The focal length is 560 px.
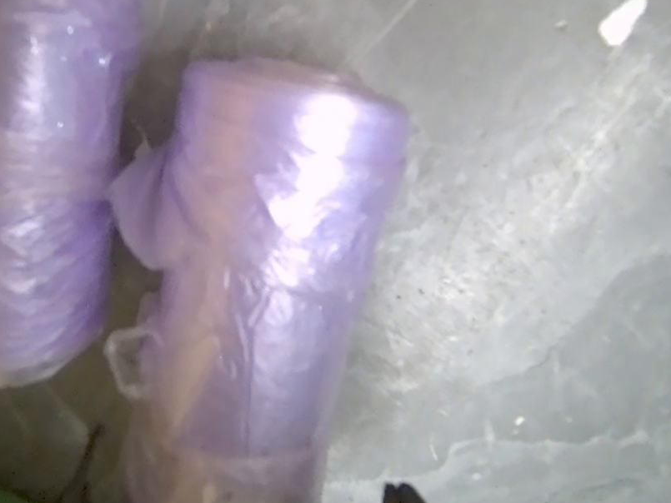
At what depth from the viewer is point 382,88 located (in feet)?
0.343

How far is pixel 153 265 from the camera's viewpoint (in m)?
0.082

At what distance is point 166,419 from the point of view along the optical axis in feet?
0.273

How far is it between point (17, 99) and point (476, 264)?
0.087 meters

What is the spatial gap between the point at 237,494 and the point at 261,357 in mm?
20

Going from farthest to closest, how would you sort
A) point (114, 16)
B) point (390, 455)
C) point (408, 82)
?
point (390, 455) > point (408, 82) > point (114, 16)

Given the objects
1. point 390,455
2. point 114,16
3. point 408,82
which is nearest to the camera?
point 114,16

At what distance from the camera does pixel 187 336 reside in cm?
8.1

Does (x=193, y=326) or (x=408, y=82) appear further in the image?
(x=408, y=82)

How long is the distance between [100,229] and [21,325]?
0.057 feet

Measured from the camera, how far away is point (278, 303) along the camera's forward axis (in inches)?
3.15

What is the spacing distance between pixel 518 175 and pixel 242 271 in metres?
0.060

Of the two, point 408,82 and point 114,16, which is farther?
point 408,82

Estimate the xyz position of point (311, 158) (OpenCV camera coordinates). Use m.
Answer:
(-0.004, -0.012, 0.075)

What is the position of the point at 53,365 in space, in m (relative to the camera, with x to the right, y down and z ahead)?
(-0.044, 0.017, 0.082)

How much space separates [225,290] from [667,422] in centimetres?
9.9

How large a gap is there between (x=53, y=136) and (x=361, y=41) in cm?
5.7

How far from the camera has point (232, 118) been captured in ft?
0.241

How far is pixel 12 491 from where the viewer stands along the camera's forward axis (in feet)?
0.384

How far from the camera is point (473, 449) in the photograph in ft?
0.417

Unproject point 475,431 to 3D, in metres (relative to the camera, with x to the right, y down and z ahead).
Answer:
(0.027, 0.034, 0.126)

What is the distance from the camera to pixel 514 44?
0.347 feet

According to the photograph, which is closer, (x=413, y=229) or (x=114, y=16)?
(x=114, y=16)
